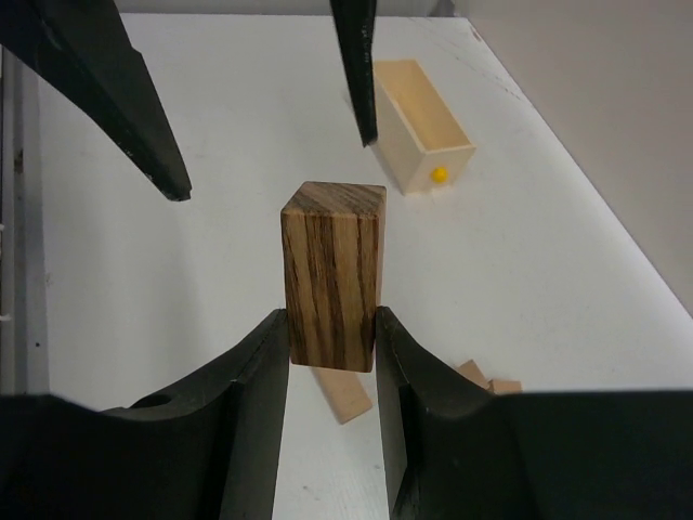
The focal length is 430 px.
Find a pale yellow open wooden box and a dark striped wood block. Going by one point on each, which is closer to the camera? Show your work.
Pale yellow open wooden box: at (422, 124), depth ≈ 57.6 cm
Dark striped wood block: at (332, 270), depth ≈ 13.6 cm
Compare the depths: 13.6 < 57.6
Closer to the camera: dark striped wood block
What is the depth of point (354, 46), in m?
0.13
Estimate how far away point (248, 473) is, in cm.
8.6
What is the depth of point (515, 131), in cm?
65.1
